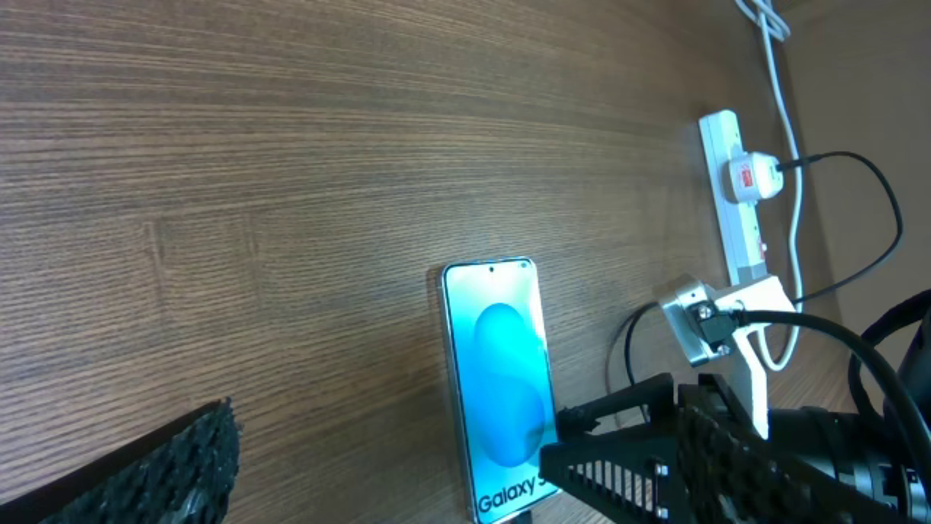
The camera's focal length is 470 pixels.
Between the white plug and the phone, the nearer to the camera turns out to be the phone.
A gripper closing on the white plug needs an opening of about 54 mm.
